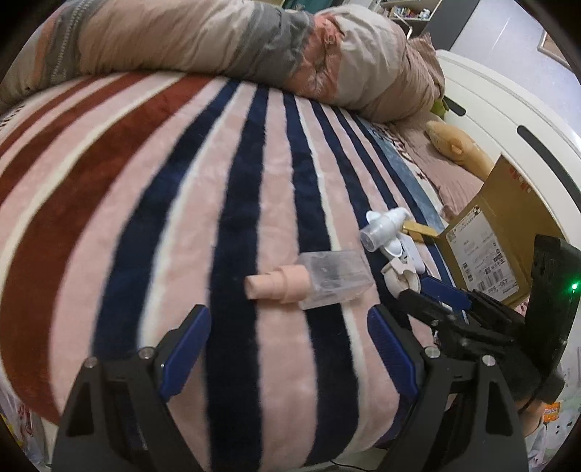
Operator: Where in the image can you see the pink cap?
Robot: x=293, y=283
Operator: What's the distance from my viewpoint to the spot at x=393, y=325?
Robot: 87mm
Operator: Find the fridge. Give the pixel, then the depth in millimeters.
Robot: The camera can't see the fridge from here.
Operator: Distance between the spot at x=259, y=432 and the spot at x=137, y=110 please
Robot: 380mm
